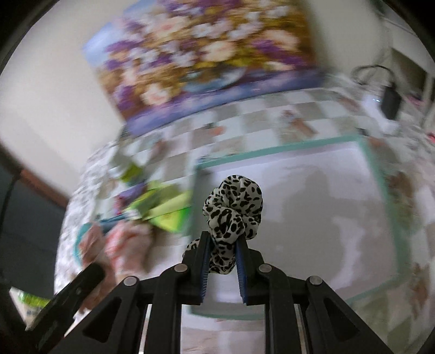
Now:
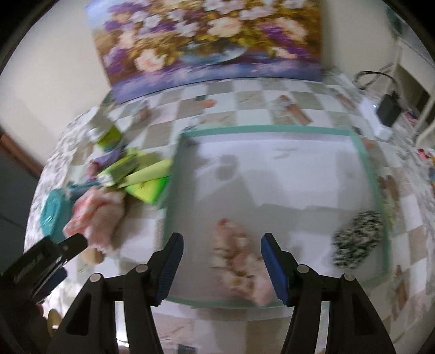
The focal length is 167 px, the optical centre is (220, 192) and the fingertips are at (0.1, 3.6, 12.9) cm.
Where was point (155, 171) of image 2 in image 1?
[176, 203]
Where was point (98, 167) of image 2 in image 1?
[124, 202]
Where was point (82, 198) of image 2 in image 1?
[112, 231]
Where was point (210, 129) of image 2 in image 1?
[222, 158]
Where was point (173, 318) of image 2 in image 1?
[200, 331]
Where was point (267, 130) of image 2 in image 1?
[275, 152]
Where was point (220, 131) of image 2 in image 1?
[232, 159]
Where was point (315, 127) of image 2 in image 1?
[320, 139]
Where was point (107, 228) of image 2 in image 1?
[138, 256]
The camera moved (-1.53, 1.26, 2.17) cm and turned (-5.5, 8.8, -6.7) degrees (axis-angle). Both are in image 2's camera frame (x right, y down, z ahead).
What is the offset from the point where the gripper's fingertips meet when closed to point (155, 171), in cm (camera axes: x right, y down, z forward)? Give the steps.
Same point in image 1: (176, 203)
Lens distortion: small
With the camera's turn undone = (176, 203) rotated by (5.5, -8.8, 6.7) degrees = (147, 180)
Parallax in y = 180 − 171 = 9 px, too small to triangulate
Estimated depth ≈ 20.9 cm
Right of the camera ≈ -8.6 cm
Down from the camera ≈ -2.8 cm
From the fingertips = (right, down, depth) − fingertips = (-8.6, -2.8, 20.9) − (0.1, 3.6, 12.9) = (-8.7, -6.4, 8.0) cm
Between the fingers? no
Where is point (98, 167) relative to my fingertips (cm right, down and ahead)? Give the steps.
Same point in image 1: (124, 202)
Lens distortion: too large to triangulate
Estimated depth ≈ 24.5 cm
Right of the camera ≈ -22.3 cm
Down from the camera ≈ -4.4 cm
From the fingertips = (right, down, depth) − fingertips = (-22.3, -4.4, 24.5) − (0.1, 3.6, 12.9) = (-22.4, -8.0, 11.6) cm
Between the fingers? no
